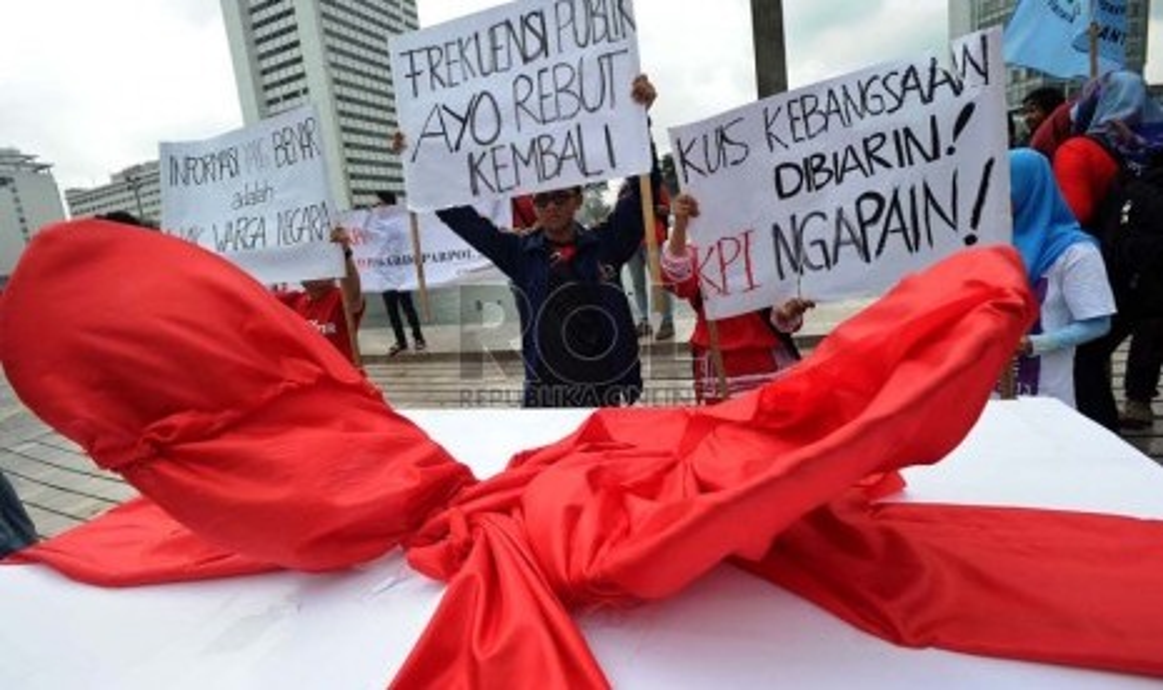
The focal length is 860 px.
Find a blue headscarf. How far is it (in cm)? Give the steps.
Position in the image: (1039, 213)
Endpoints: (1026, 148), (1049, 266)
Size in pixels = √((1049 − 1026)² + (266 − 148)²) = 120 px
Physical size ≈ 38.4 cm
Depth = focal length × physical size / size in pixels = 860 × 38.4 / 120 = 275.2 cm
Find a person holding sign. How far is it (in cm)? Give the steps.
Position in the image: (568, 291)
Endpoints: (586, 406), (634, 81)
Size in pixels = √((634 − 586)² + (406 − 81)²) = 329 px
Physical size ≈ 114.9 cm
Depth = focal length × physical size / size in pixels = 860 × 114.9 / 329 = 300.3 cm
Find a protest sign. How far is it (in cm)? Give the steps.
Position in the image: (849, 181)
Endpoints: (694, 241), (1004, 118)
Size in pixels = √((1004 − 694)² + (241 − 118)²) = 334 px
Physical size ≈ 100.0 cm
Depth = focal length × physical size / size in pixels = 860 × 100.0 / 334 = 257.5 cm
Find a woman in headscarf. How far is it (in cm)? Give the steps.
Position in the image: (1054, 278)
Endpoints: (1039, 153), (1071, 406)
Size in pixels = √((1071 − 1039)² + (406 − 153)²) = 255 px
Physical size ≈ 81.1 cm
Depth = focal length × physical size / size in pixels = 860 × 81.1 / 255 = 273.5 cm
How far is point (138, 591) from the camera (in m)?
1.752
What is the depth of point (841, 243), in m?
2.586
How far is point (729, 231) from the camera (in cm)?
268.5
